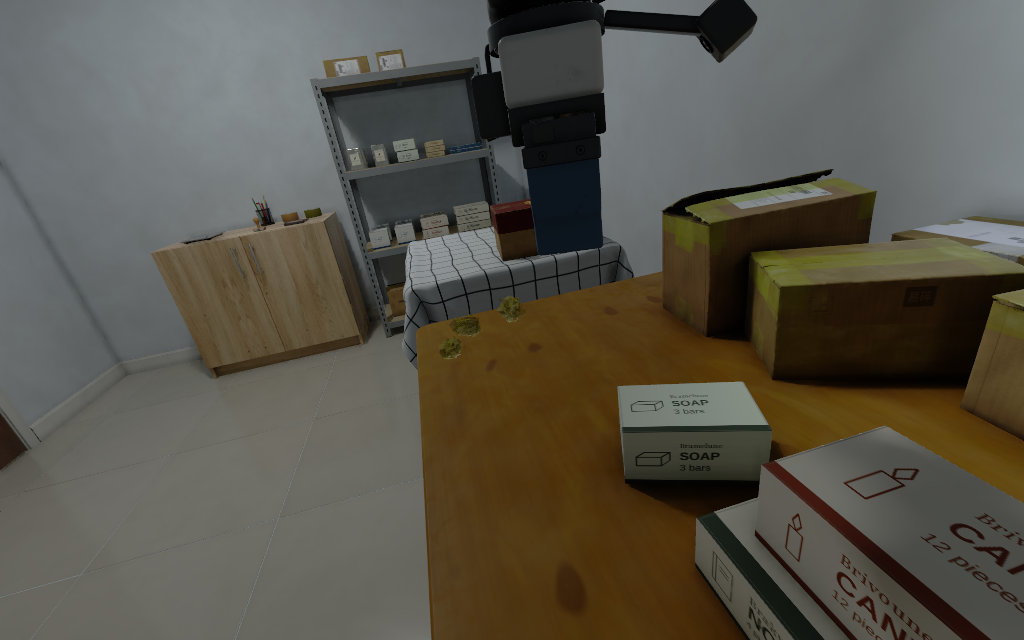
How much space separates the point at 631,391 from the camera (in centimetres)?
42.7

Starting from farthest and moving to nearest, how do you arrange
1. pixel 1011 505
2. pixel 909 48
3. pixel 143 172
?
pixel 143 172, pixel 909 48, pixel 1011 505

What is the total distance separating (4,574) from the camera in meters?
1.407

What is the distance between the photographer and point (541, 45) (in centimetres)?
21.8

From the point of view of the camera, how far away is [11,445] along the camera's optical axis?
2.062 meters

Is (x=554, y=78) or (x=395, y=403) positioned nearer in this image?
(x=554, y=78)

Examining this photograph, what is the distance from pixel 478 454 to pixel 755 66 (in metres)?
0.991

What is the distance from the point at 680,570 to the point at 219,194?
3166 mm

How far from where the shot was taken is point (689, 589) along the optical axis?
301mm

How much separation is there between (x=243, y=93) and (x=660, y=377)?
9.713 feet

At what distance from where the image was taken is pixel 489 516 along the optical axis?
0.386 m

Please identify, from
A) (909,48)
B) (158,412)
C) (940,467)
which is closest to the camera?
(940,467)

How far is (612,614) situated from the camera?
293 mm

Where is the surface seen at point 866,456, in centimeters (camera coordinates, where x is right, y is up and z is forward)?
(20.7, -8.0, 24.7)

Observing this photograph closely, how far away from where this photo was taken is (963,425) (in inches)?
15.74

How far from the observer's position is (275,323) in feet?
8.315

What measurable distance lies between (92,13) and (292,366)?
82.75 inches

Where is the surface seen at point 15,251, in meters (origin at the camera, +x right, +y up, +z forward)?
(-2.701, 0.373, 2.305)

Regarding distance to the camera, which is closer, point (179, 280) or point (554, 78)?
point (554, 78)

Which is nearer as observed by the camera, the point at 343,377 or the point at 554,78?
the point at 554,78

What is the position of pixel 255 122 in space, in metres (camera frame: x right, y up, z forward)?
(-1.536, 1.183, 2.538)

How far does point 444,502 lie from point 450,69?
2476 mm

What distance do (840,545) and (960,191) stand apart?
0.701 metres
